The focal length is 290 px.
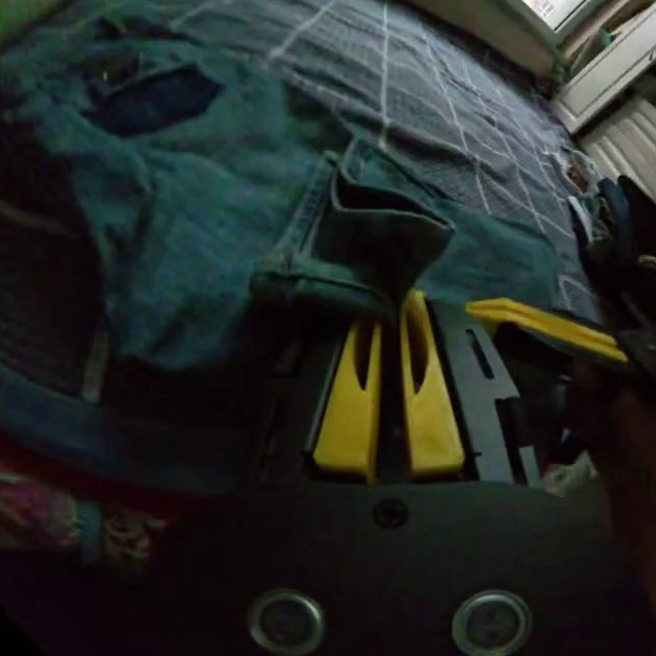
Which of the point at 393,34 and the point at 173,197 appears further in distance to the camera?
the point at 393,34

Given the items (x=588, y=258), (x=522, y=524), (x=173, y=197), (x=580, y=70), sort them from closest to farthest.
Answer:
(x=522, y=524), (x=173, y=197), (x=588, y=258), (x=580, y=70)

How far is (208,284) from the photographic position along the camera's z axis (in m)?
0.15

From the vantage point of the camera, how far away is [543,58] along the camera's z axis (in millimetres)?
1027

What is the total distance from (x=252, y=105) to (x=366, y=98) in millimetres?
230

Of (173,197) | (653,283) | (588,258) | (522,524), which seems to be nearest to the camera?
(522,524)

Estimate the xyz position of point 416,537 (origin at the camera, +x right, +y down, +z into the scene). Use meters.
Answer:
(0.014, 0.040, 0.046)

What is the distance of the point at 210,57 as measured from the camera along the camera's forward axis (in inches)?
8.84

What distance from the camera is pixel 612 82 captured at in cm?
68.3

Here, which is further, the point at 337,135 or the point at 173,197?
the point at 337,135

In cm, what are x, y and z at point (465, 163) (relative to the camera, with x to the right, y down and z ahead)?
(22.2, -27.6, 39.8)

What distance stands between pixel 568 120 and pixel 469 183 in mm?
1692

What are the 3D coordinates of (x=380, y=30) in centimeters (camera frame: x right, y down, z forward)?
(9.3, -85.6, 55.3)

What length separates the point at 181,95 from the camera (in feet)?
0.66

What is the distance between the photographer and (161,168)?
0.16m

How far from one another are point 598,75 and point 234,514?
7.557ft

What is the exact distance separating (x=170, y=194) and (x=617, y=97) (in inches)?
80.69

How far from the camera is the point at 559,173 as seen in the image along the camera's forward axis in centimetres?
66.1

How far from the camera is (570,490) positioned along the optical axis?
0.881ft

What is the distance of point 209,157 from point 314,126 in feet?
0.39

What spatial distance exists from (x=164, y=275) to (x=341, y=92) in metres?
0.38

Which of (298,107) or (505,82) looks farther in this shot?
(505,82)

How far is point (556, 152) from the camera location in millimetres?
814
